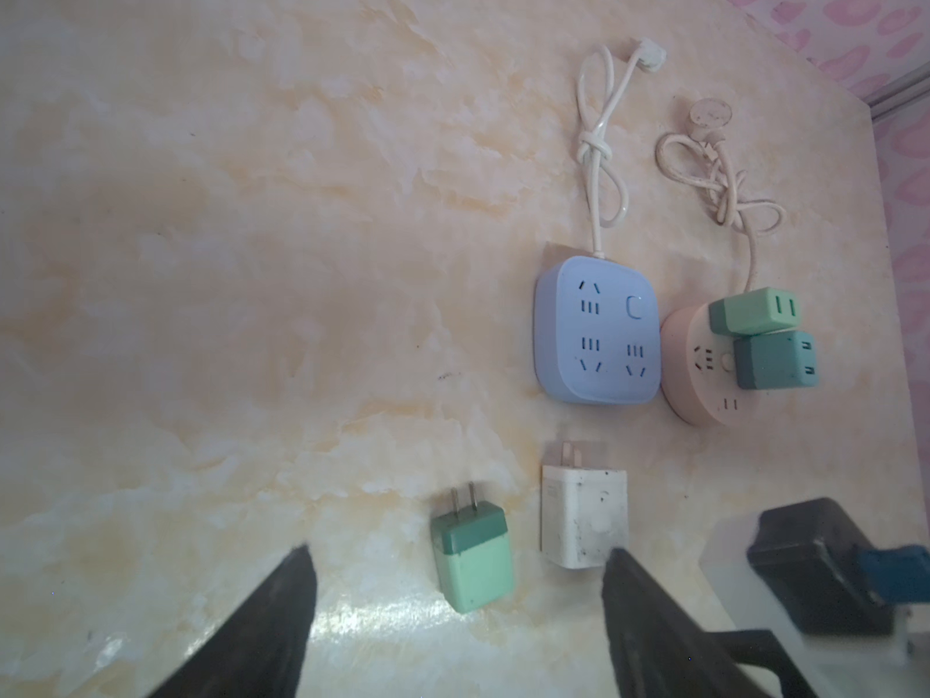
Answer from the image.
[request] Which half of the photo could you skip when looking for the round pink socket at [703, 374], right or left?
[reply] left
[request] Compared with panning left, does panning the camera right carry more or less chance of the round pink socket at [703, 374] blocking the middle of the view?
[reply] more
